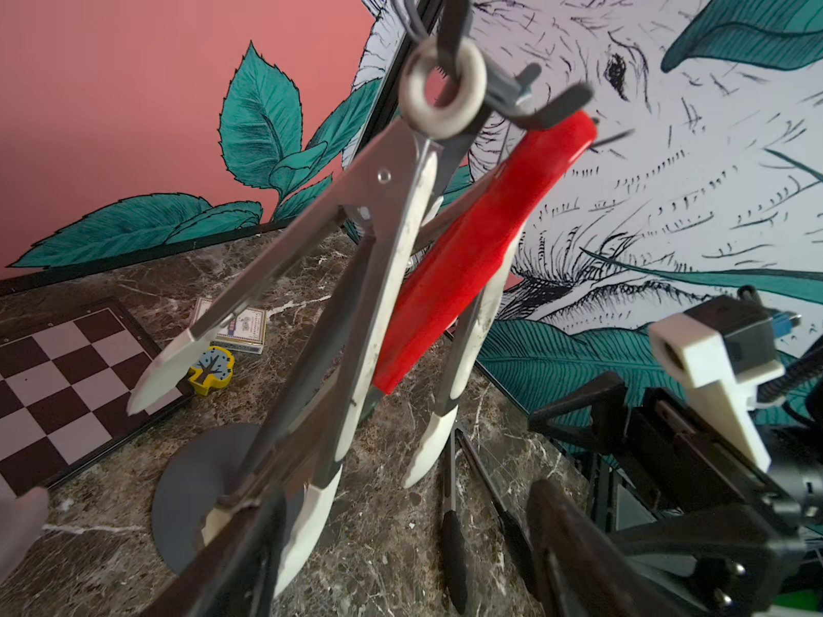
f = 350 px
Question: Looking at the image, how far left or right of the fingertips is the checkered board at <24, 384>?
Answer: left by 33.4 cm

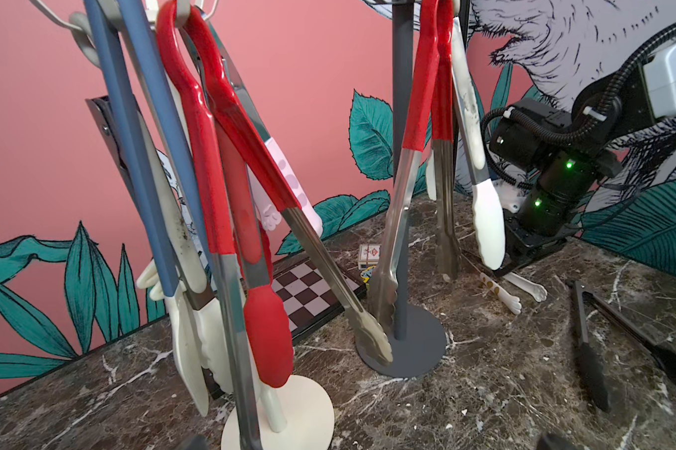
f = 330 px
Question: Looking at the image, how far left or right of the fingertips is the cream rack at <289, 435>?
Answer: left by 9.3 cm

